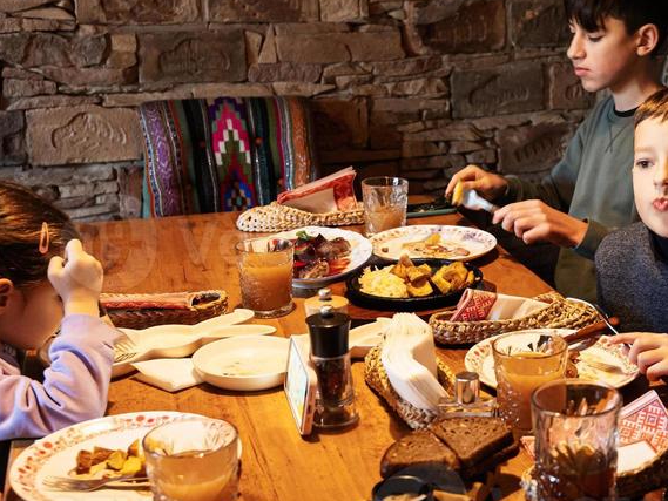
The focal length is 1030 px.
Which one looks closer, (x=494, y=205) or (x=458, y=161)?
(x=494, y=205)

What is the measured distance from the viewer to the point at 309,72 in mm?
3932

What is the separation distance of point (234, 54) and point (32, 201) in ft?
6.47

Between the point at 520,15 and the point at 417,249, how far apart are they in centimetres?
192

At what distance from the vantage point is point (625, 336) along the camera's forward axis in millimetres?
1640

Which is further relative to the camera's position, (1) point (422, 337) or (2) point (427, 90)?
(2) point (427, 90)

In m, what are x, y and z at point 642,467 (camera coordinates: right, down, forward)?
(0.39, 0.28, 1.26)

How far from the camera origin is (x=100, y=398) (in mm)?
1636

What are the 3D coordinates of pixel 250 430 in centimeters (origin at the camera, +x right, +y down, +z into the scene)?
(-12, 27, 157)

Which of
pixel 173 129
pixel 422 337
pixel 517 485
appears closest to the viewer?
pixel 517 485

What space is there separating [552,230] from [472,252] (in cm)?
19

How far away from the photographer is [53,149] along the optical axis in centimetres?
384

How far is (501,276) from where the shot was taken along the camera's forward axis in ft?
7.35

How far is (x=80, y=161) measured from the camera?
3.87 metres

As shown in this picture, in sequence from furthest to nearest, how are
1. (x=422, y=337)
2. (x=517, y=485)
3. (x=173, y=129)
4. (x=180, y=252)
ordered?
(x=173, y=129) > (x=180, y=252) > (x=422, y=337) > (x=517, y=485)

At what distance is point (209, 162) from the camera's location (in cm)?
357

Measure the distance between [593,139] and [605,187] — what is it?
0.24 meters

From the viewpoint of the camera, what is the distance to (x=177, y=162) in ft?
11.6

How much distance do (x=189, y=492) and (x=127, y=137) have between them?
274 centimetres

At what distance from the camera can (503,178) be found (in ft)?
9.17

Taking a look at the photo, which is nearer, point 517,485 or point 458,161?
point 517,485

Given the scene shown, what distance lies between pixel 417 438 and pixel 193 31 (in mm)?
2699

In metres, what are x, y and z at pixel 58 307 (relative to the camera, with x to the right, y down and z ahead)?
(-0.49, 0.11, 1.97)
